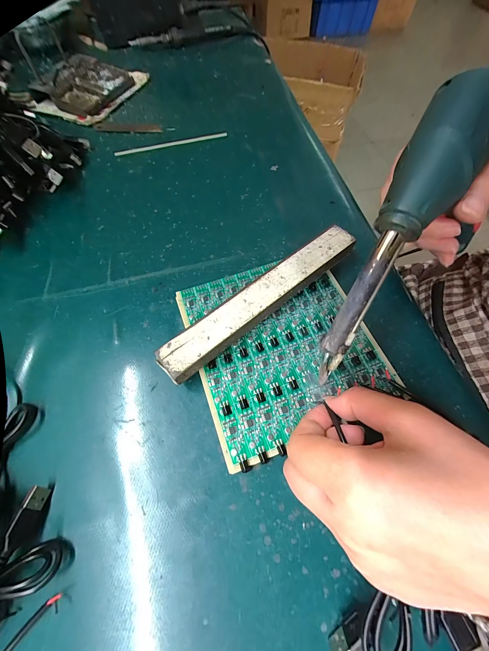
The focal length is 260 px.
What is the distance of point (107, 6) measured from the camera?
42.1 cm

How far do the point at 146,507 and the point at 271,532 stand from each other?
83 millimetres

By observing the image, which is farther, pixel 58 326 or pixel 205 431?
pixel 58 326

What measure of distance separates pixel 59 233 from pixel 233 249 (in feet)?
0.625

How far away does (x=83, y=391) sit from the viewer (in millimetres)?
204

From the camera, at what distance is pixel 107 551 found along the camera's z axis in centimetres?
16.1

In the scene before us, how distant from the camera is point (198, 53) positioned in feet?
1.474

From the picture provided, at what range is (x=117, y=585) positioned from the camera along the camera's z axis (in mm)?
153

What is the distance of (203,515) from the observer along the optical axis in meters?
0.168

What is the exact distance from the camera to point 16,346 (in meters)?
0.222

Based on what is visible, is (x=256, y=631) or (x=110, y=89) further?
(x=110, y=89)

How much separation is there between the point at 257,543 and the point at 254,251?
235 mm

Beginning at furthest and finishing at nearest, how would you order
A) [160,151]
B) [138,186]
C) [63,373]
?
[160,151], [138,186], [63,373]

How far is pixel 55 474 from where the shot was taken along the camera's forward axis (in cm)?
17.9

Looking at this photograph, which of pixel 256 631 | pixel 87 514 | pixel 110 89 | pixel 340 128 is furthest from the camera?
pixel 340 128

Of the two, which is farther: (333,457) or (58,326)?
(58,326)

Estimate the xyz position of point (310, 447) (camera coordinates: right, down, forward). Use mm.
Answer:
(35, 64, 136)

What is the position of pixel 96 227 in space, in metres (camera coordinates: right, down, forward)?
(-0.162, -0.108, 0.284)

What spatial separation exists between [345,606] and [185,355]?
176 millimetres

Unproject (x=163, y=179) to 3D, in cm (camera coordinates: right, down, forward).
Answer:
(-9.9, -17.8, 31.5)

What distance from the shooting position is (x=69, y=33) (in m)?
0.476

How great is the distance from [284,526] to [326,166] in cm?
37.2

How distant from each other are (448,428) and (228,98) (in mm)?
508
